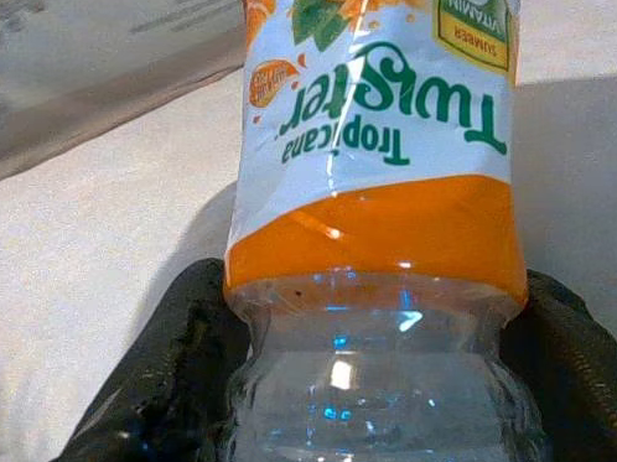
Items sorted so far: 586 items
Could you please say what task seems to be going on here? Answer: A gripper seems to be grasping or picking up a plastic bottle.
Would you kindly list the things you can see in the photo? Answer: I can see an upside-down clear plastic bottle with a white and orange label, two black gripper fingers, a pale surface, and a greyish area at the upper left.
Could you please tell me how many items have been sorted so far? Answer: So far, 586 items have been sorted.
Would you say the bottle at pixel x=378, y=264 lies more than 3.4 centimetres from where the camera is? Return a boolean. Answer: True
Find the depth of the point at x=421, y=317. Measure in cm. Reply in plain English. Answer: Along the camera's viewing axis, the point at x=421, y=317 is 6.4 centimetres out.
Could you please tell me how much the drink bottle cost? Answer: Sorry, I can't tell its price.
